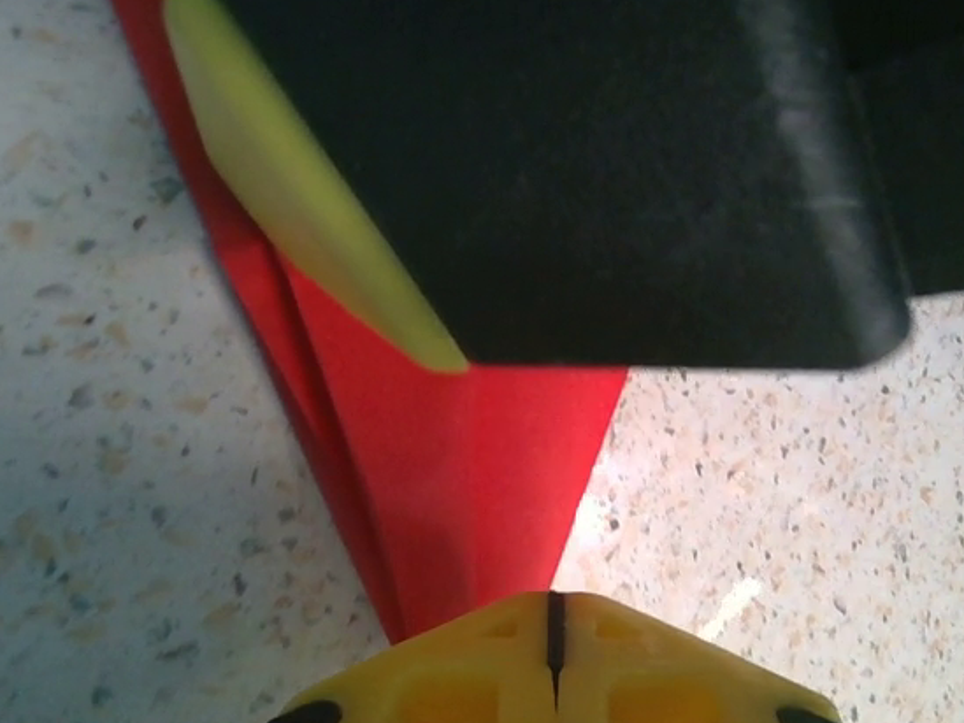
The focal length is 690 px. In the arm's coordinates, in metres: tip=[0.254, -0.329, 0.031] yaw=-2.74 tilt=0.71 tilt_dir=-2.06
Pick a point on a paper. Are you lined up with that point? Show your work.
Paper: at (478, 469)
Going straight down, the gripper lands at: (497, 593)
Gap right in the picture ≈ -0.003 m
Gap up in the picture ≈ 0.020 m
Picture right, in the arm's axes = (cos(yaw), sin(yaw)) = (cos(-2.74), sin(-2.74)) = (-0.920, -0.391)
Picture up, in the arm's axes = (-sin(yaw), cos(yaw)) = (0.391, -0.920)
Move = gap right × picture right + gap up × picture up = -0.003 × (-0.920, -0.391) + 0.020 × (0.391, -0.920) = (0.011, -0.017) m
New position = tip + move = (0.254, -0.329) + (0.011, -0.017) = (0.265, -0.346) m
Distance to move = √(0.011² + (-0.017)²) = 0.02025 m
Lined up (within 0.02 m)? 0.02025 ≥ 0.02, so no
